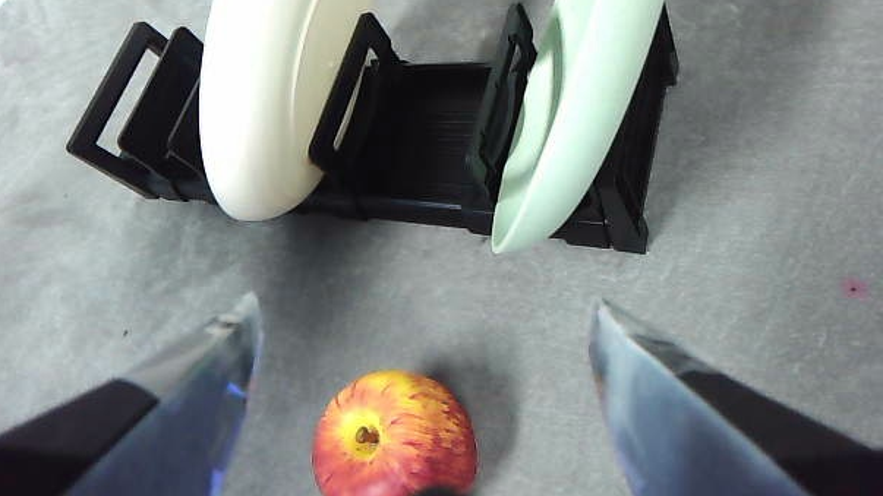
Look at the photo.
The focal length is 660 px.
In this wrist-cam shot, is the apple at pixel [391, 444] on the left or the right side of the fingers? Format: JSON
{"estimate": "left"}

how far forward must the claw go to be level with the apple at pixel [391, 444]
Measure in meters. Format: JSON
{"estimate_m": 0.112}

